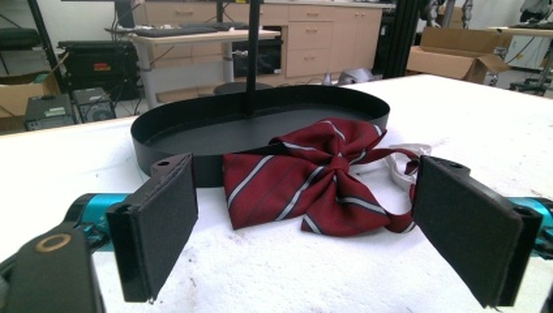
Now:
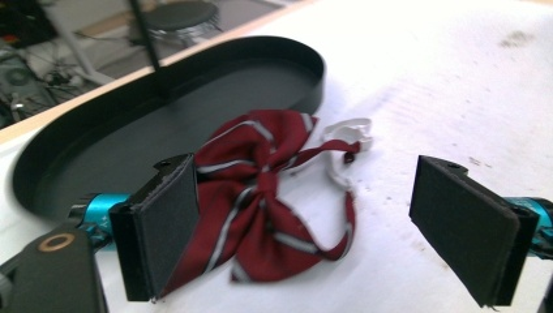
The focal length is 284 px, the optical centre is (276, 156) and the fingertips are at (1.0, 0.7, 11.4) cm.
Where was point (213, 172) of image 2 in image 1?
[294, 149]
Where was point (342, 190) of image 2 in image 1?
[405, 190]
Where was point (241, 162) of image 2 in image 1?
[317, 150]
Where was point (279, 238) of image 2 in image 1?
[350, 200]
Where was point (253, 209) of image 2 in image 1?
[326, 180]
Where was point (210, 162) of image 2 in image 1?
[293, 141]
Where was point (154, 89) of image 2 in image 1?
[241, 106]
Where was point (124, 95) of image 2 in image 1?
[217, 104]
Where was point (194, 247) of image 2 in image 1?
[271, 197]
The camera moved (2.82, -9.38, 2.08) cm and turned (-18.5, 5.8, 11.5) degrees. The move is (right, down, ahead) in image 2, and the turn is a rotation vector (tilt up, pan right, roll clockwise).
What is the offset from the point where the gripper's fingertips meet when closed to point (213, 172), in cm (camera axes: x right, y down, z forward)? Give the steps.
Match in image 1: (294, 149)
Lens distortion: small
Without the rotation = (294, 149) rotated by (18.5, -5.8, -11.5) degrees = (254, 53)
Parallax in y = 53 − 172 = -119 px
Pixels from centre = 53 − 156 = -103 px
Depth = (focal length × move down − pixels from centre × move ahead) / parallax = (284 × (-9.38) − (-103) × 2.08) / (-119) = (-2663.92 − (-214.24)) / (-119) = -2449.68 / (-119) = 20.6 cm
Right of the camera = (x − centre x) × depth / focal length = (213 − 276) × 20.6 / 284 = -4.6 cm
Down from the camera = (y − centre y) × depth / focal length = (172 − 156) × 20.6 / 284 = 1.2 cm
Offset = (right, down, depth) − fingertips = (-4.6, 1.2, 20.6) − (1.0, 0.7, 11.4) = (-5.6, 0.5, 9.2) cm
Would the fingertips close on that exact spot? no
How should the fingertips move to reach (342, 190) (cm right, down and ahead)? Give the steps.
Match in image 1: (405, 190)
Lens distortion: small
Without the rotation = (405, 190) rotated by (18.5, -5.8, -11.5) degrees = (370, 75)
Parallax in y = 75 − 190 = -115 px
Pixels from centre = 75 − 156 = -81 px
Depth = (focal length × move down − pixels from centre × move ahead) / parallax = (284 × (-9.38) − (-81) × 2.08) / (-115) = (-2663.92 − (-168.48)) / (-115) = -2495.44 / (-115) = 21.7 cm
Right of the camera = (x − centre x) × depth / focal length = (342 − 276) × 21.7 / 284 = 5.0 cm
Down from the camera = (y − centre y) × depth / focal length = (190 − 156) × 21.7 / 284 = 2.6 cm
Offset = (right, down, depth) − fingertips = (5.0, 2.6, 21.7) − (1.0, 0.7, 11.4) = (4.0, 1.9, 10.3) cm
Would the fingertips close on that exact spot? no
